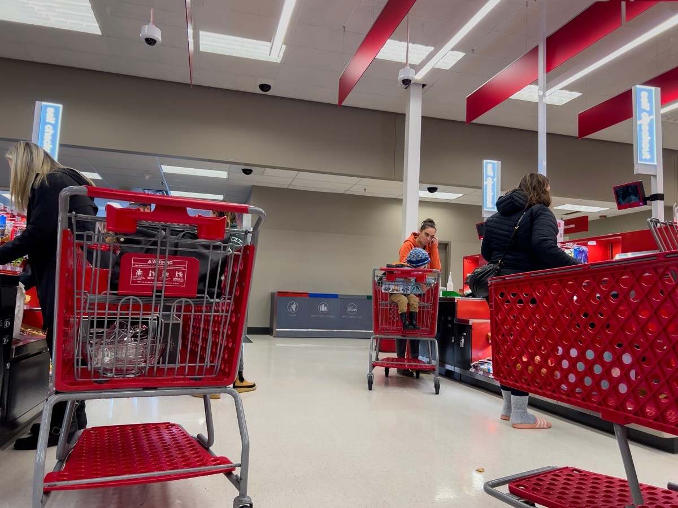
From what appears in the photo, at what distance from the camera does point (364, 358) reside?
20.7ft

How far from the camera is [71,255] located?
1.45 m

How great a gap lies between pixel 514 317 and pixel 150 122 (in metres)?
6.71

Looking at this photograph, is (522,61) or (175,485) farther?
(522,61)

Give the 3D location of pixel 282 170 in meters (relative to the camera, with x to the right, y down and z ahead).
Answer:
(-1.08, -1.59, 9.08)

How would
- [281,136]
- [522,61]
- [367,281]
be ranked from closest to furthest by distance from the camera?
[522,61]
[281,136]
[367,281]

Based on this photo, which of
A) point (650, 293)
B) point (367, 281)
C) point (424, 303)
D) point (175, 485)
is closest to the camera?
point (650, 293)

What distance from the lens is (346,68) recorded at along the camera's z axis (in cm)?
569

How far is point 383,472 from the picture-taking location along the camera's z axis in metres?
2.06

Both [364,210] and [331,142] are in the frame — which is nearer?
[331,142]

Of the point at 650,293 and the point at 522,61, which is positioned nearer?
the point at 650,293

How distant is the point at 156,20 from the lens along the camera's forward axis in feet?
18.1

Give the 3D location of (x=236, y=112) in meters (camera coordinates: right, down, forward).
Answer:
(-1.58, -2.19, 7.34)

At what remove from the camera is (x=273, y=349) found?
7109 mm

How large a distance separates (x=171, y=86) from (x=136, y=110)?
2.07 feet

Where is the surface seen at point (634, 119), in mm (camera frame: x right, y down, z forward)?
(3189, -1450, 5137)

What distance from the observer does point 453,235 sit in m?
11.6

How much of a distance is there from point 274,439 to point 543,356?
158cm

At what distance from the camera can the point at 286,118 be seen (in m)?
7.52

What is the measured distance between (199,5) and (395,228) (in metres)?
7.08

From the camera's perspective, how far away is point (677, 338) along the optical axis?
41.5 inches

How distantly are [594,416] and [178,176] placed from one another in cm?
911

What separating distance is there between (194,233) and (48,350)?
1.74 m
